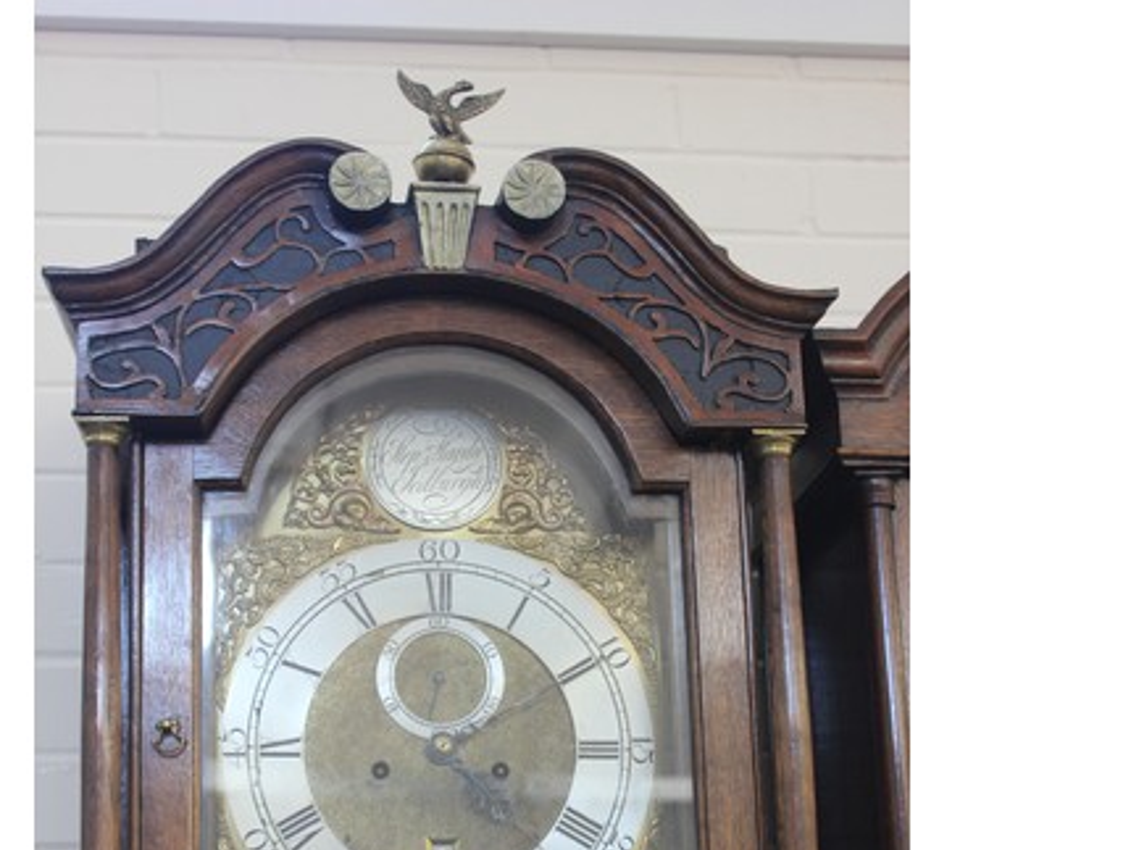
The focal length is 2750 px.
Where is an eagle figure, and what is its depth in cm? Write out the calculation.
Pixel: (448, 106)
Endpoints: (401, 90), (493, 106)
Span in pixels = √((493 − 401)² + (106 − 90)²) = 93 px
True span ≈ 6.5 cm
Distance from the camera = focal length × true span ÷ span in pixels = 2750 × 6.5 ÷ 93 = 192.2 cm
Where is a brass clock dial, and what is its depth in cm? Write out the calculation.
Pixel: (440, 753)
Endpoints: (235, 685), (645, 822)
Span in pixels = √((645 − 235)² + (822 − 685)²) = 432 px
True span ≈ 29.4 cm
Distance from the camera = focal length × true span ÷ span in pixels = 2750 × 29.4 ÷ 432 = 187.2 cm
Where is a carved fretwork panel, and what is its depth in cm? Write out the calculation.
Pixel: (232, 303)
Endpoints: (80, 398), (403, 222)
Span in pixels = √((403 − 80)² + (398 − 222)²) = 368 px
True span ≈ 25.2 cm
Distance from the camera = focal length × true span ÷ span in pixels = 2750 × 25.2 ÷ 368 = 188.3 cm
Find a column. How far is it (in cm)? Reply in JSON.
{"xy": [101, 746], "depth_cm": 182.0}
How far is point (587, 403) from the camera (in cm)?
192.9
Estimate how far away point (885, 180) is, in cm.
236.7
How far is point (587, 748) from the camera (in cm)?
188.5
